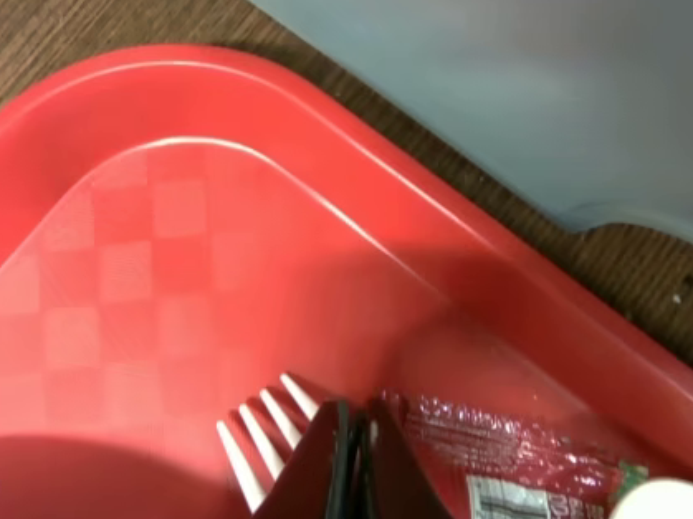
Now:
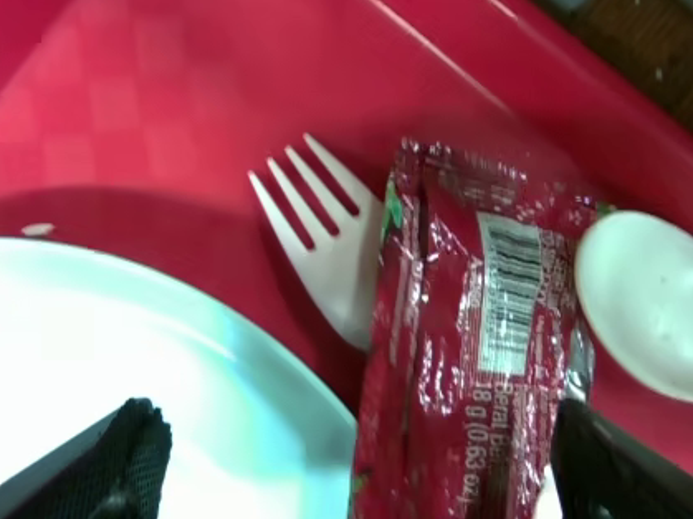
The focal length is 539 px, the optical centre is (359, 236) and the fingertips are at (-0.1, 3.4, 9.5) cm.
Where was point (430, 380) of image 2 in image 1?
out of view
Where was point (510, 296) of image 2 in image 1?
out of view
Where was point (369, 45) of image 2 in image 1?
[351, 274]
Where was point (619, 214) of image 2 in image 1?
[657, 480]
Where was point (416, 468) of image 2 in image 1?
out of view
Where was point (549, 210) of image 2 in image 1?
[561, 471]
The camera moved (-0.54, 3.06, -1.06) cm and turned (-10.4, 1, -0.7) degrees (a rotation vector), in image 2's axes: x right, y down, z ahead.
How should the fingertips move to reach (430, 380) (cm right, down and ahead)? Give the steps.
Same point in image 1: out of view, so can't triangulate
Estimated depth ≈ 9.8 cm
Right of the camera = (x − centre x) × depth ÷ focal length = (430 − 359) × 9.8 ÷ 539 = 1.3 cm
Down from the camera = (y − centre y) × depth ÷ focal length = (380 − 236) × 9.8 ÷ 539 = 2.6 cm
From the fingertips = (right, down, depth) − fingertips = (1.3, 2.6, 9.8) − (-0.1, 3.4, 9.5) = (1.4, -0.8, 0.3) cm
Would the fingertips close on that exact spot? maybe
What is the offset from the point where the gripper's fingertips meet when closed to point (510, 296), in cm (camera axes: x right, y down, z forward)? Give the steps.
Same point in image 1: out of view, so can't triangulate
Estimated depth ≈ 10.2 cm
Right of the camera = (x − centre x) × depth ÷ focal length = (510 − 359) × 10.2 ÷ 539 = 2.9 cm
Down from the camera = (y − centre y) × depth ÷ focal length = (296 − 236) × 10.2 ÷ 539 = 1.1 cm
From the fingertips = (right, down, depth) − fingertips = (2.9, 1.1, 10.2) − (-0.1, 3.4, 9.5) = (3.0, -2.3, 0.7) cm
Would the fingertips close on that exact spot? no
